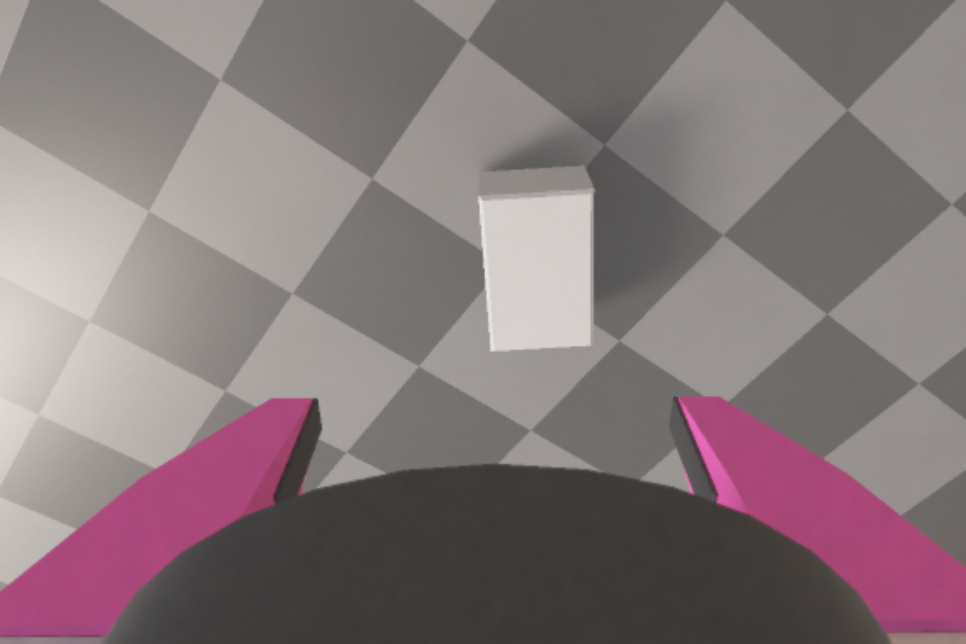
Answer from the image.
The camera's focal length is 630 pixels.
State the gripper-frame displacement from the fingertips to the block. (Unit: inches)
0.5 inches right, 0.0 inches up, 2.5 inches forward
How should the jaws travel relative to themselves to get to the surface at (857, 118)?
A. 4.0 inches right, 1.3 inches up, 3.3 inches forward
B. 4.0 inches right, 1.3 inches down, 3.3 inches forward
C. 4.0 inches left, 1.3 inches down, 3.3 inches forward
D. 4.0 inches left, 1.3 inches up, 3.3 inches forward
A
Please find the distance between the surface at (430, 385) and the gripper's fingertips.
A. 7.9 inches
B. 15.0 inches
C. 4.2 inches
C
